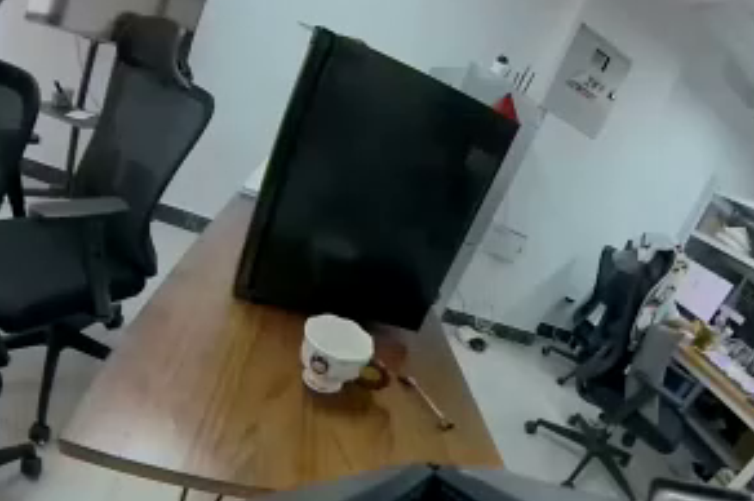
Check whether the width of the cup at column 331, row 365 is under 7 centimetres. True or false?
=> False.
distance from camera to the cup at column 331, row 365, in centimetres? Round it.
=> 52 centimetres.
